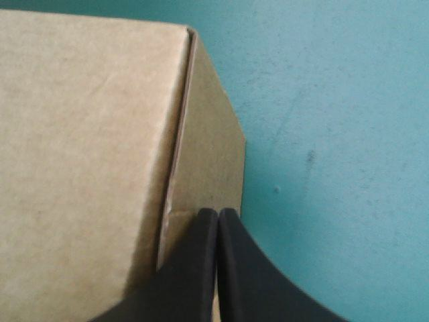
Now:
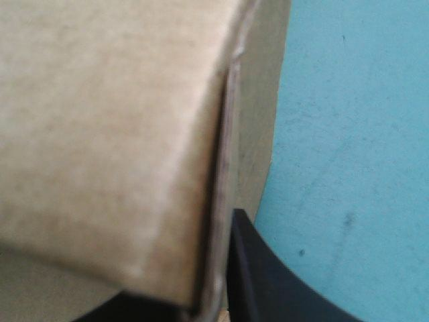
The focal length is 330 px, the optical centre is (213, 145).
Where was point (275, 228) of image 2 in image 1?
[252, 176]
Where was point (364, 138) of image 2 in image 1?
[316, 84]
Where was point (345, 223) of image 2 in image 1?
[308, 161]
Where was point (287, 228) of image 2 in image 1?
[262, 174]
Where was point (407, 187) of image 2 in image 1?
[355, 120]
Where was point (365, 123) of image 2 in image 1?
[316, 70]
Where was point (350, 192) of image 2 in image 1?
[309, 134]
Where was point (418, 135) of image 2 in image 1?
[362, 73]
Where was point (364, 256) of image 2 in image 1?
[326, 184]
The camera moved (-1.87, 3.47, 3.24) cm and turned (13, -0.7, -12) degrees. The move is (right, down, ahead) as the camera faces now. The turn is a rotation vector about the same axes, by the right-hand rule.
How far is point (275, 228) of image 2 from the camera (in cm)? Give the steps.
Same point in image 1: (252, 176)
Lens distortion: small
With the camera's turn undone = (252, 176) rotated by (-13, 0.7, 12) degrees = (242, 263)
Shift in y = 263 − 228 = 35 px
Pixels from centre = 263 − 145 = 118 px
Depth = (focal length × move down − pixels from centre × move ahead) / shift = (330 × 3.47 − 118 × 3.24) / 35 = (1145.1 − 382.32) / 35 = 762.78 / 35 = 21.8 cm
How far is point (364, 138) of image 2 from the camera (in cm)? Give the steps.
Same point in image 1: (316, 84)
Lens distortion: small
With the camera's turn undone = (316, 84) rotated by (-13, 0.7, 12) degrees = (322, 182)
Shift in y = 182 − 138 = 44 px
Pixels from centre = 182 − 145 = 37 px
Depth = (focal length × move down − pixels from centre × move ahead) / shift = (330 × 3.47 − 37 × 3.24) / 44 = (1145.1 − 119.88) / 44 = 1025.22 / 44 = 23.3 cm
